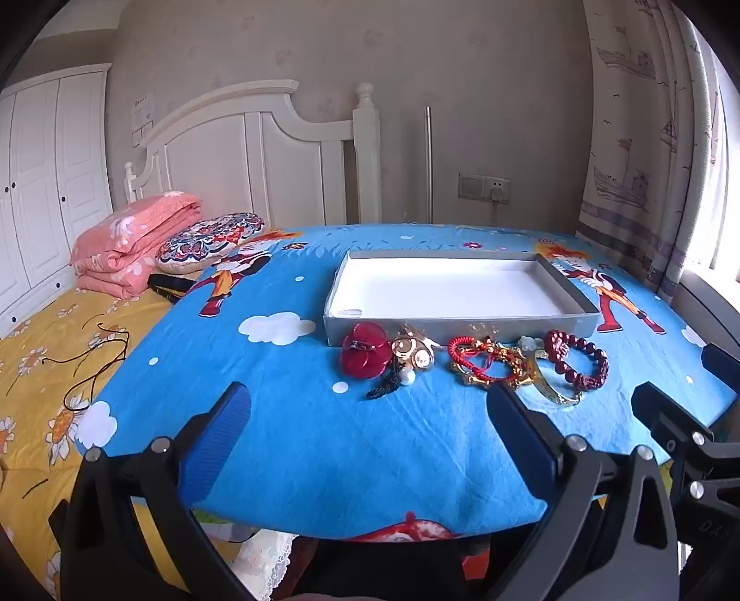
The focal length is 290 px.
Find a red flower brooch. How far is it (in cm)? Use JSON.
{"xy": [366, 349], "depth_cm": 22.4}
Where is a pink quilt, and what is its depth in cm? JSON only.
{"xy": [152, 222], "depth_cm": 84.2}
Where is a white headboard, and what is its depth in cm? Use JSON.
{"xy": [237, 147], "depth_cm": 92.4}
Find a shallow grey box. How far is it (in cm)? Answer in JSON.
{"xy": [509, 295], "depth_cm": 33.0}
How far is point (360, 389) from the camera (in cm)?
22.0
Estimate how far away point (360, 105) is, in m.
0.751
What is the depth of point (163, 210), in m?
0.892
